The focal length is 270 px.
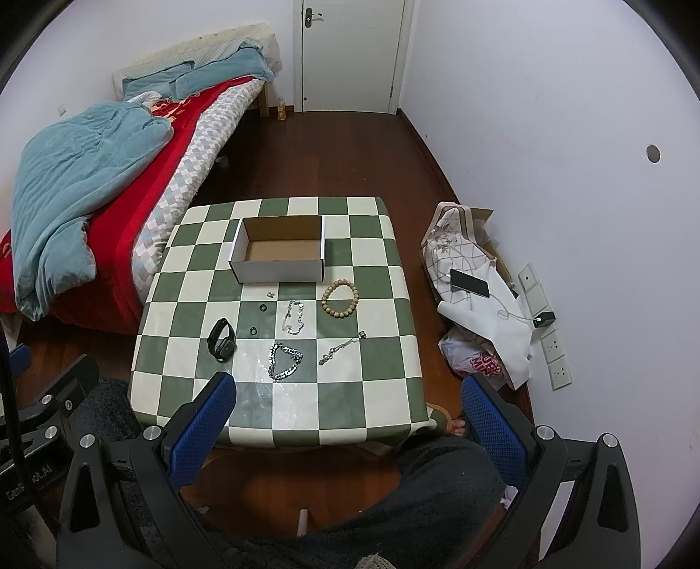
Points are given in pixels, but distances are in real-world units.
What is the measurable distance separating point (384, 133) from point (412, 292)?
1477mm

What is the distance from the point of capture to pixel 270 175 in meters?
1.445

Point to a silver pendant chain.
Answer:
(335,349)

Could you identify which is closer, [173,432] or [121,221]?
[173,432]

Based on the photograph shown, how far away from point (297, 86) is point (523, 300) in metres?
2.327

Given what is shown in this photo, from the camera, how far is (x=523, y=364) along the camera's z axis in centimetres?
70.0

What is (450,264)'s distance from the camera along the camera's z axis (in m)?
0.907

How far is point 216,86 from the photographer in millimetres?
1228

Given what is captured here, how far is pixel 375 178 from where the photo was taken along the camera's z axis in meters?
1.481

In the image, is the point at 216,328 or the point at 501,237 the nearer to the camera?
the point at 216,328

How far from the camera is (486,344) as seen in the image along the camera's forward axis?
29.32 inches

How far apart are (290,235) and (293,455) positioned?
0.649 meters

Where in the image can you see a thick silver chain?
(285,360)

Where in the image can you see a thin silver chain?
[294,317]

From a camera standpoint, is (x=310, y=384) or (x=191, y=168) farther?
(x=191, y=168)

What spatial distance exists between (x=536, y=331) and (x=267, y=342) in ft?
2.801

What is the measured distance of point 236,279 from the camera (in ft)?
1.754

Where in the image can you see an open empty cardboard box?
(280, 254)

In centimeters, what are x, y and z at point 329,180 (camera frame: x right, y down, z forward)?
(-11.0, -67.2, 144.5)

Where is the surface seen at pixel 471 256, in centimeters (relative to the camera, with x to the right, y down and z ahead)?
(47.3, -15.8, 95.6)

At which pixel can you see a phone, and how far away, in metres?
(470,283), 0.867 metres

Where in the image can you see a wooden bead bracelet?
[340, 299]

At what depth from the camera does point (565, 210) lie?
59.8 cm
